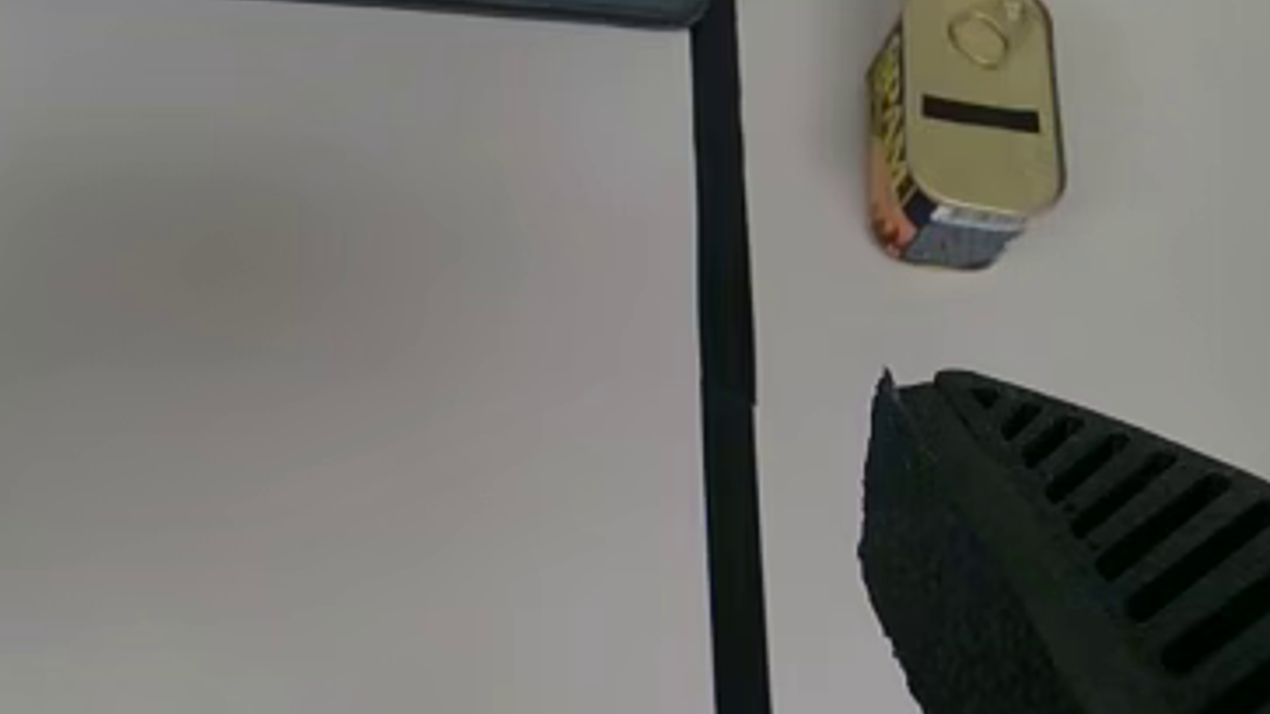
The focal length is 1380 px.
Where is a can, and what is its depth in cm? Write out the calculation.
Location: (963, 99)
Edges: (869, 120), (1058, 120)
Size in the image = 1058 - 869 = 189 px
True size: about 6.5 cm
Distance from the camera = focal length * true size / size in the image = 1380 * 6.5 / 189 = 47.5 cm
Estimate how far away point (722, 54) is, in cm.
54.0
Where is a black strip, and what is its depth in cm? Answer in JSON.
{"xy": [722, 208], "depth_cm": 50.8}
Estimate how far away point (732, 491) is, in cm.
46.1
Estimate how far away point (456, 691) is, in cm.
42.6
